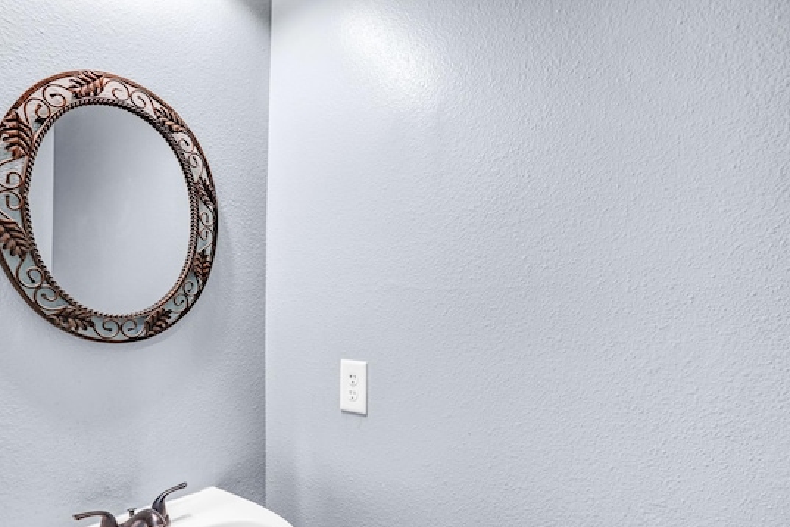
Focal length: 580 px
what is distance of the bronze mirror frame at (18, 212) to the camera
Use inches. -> That's 46.8 inches.
